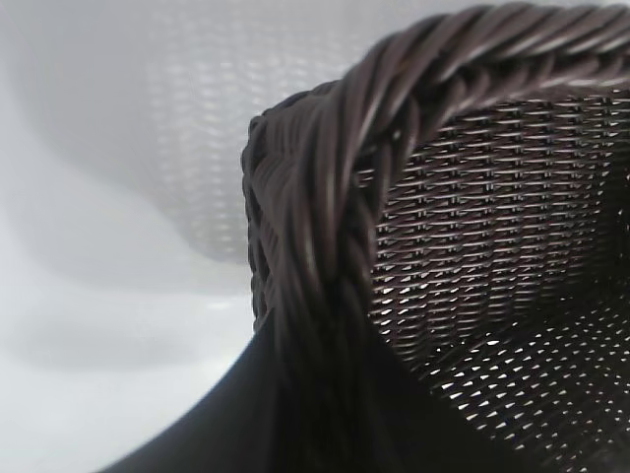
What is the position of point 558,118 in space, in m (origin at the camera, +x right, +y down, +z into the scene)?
(0.104, -0.046, 0.224)

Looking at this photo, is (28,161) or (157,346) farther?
(157,346)

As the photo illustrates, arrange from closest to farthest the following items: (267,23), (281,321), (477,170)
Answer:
(281,321), (477,170), (267,23)

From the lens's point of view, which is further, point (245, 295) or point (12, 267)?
point (245, 295)

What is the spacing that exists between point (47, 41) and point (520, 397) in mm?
263

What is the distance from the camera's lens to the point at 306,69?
0.873 ft

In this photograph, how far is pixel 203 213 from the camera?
0.864 ft

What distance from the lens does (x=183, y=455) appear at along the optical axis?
61 mm

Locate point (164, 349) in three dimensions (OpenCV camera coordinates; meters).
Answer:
(-0.083, 0.067, 0.272)

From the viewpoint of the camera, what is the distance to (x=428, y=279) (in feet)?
0.748

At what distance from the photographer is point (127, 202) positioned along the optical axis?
25.0cm

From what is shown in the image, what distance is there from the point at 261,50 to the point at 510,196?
0.140 meters

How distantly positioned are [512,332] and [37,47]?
0.252 meters

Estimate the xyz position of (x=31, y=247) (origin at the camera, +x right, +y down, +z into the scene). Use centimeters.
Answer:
(-13.5, 1.1, 23.9)

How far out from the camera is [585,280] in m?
0.254

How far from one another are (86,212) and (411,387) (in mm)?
206

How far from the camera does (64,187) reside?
23.9cm

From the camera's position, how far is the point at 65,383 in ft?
0.847

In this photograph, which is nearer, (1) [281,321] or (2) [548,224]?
(1) [281,321]

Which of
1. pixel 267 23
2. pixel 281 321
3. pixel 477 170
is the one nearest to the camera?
pixel 281 321

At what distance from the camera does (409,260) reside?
223mm

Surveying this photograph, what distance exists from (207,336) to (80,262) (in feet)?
0.249

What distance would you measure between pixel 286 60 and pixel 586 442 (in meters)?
0.223
